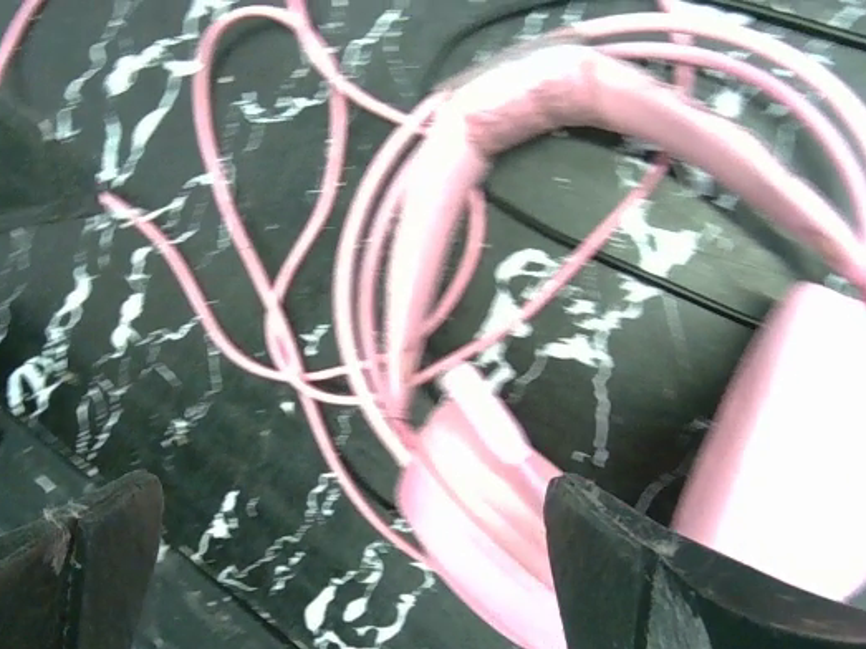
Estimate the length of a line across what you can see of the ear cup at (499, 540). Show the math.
Actual size ≈ 4.8 cm
Opposite edges: (460, 597), (552, 466)
Apparent size = √((552 - 460)² + (597 - 466)²) = 160 px
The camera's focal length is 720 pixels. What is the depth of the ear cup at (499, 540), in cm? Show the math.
Depth = focal length × actual size / apparent size = 720 × 4.8 / 160 = 21.6 cm
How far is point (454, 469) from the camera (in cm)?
21.9
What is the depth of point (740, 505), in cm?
18.2
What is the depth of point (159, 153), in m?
0.34
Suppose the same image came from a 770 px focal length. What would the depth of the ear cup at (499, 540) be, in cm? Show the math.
Depth = focal length × actual size / apparent size = 770 × 4.8 / 160 = 23.1 cm
